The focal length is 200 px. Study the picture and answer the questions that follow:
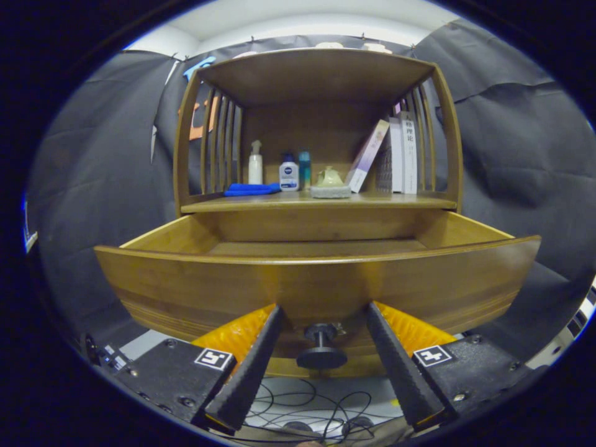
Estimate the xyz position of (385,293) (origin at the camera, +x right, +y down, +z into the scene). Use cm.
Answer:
(6.4, 6.1, 13.1)

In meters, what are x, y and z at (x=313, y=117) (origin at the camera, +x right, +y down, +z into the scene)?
(0.042, -0.419, 0.593)

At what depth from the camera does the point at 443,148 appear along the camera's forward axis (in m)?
0.766

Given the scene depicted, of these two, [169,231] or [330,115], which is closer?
[169,231]

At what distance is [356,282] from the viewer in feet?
0.423

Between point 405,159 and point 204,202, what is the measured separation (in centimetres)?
50.0

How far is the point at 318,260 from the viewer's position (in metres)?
0.128

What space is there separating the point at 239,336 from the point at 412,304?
134mm

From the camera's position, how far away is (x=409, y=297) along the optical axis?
0.130 meters

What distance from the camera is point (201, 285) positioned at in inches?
5.65

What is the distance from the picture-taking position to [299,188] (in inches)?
25.15

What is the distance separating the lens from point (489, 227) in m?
0.177

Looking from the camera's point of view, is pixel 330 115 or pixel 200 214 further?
pixel 330 115

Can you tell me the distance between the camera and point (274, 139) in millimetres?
632

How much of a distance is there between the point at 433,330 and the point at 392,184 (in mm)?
467

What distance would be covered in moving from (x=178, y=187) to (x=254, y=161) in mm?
327

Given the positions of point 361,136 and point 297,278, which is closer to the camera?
point 297,278

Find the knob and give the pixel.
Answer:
(321,347)
